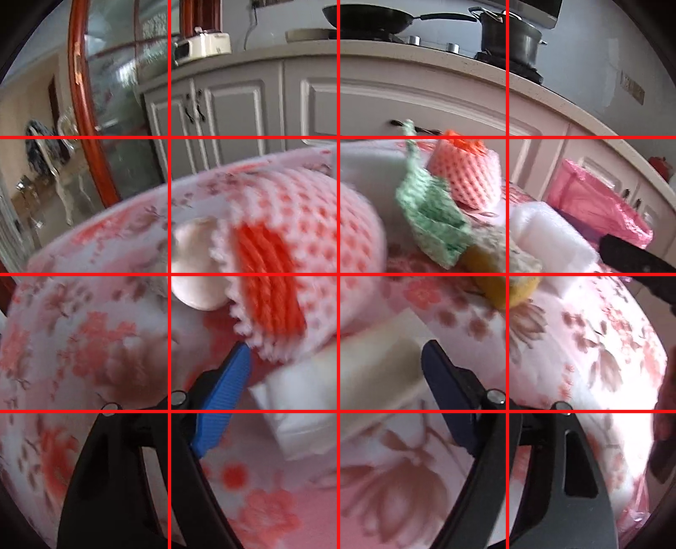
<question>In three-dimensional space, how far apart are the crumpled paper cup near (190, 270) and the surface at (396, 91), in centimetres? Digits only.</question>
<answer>61.8</answer>
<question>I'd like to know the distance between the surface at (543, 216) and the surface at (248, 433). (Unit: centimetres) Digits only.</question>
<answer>27.9</answer>
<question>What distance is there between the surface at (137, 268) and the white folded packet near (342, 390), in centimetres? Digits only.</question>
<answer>20.7</answer>
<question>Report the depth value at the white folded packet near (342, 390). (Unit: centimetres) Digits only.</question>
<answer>10.3</answer>
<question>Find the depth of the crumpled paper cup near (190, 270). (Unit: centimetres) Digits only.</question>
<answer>12.4</answer>
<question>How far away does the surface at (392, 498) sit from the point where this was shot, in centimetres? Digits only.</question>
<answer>9.1</answer>
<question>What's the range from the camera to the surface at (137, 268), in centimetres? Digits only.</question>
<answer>18.4</answer>
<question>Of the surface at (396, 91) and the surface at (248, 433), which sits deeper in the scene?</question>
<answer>surface at (396, 91)</answer>
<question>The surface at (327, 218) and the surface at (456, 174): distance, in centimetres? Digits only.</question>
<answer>20.2</answer>
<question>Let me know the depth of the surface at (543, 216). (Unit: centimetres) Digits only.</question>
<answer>17.7</answer>
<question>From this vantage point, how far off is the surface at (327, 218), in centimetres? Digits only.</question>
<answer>10.9</answer>
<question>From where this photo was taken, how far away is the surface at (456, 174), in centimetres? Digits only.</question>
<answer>23.8</answer>
